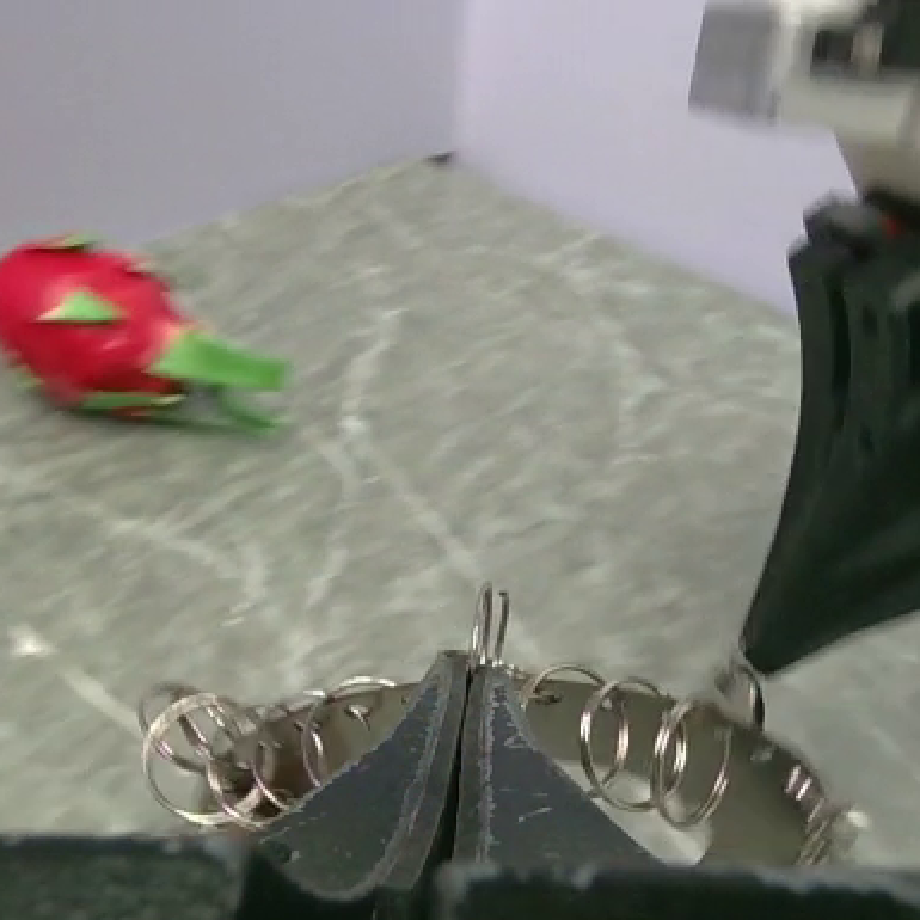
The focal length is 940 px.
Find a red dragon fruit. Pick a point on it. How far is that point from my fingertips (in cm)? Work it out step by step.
Where the fingertips would meet: pixel (473, 686), depth ≈ 14.9 cm
Red dragon fruit: pixel (75, 311), depth ≈ 49.3 cm
Ahead = object depth - fingertip depth = 49.3 - 14.9 = 34.4 cm
Right of the fingertips ≈ -22.5 cm
Down from the fingertips ≈ -15.7 cm
Distance = √(ahead² + right² + down²) = √(34.4² + (-22.5)² + (-15.7)²) = 44.0 cm
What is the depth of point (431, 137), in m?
0.907
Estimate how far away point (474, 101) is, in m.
0.890
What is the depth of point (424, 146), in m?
0.907
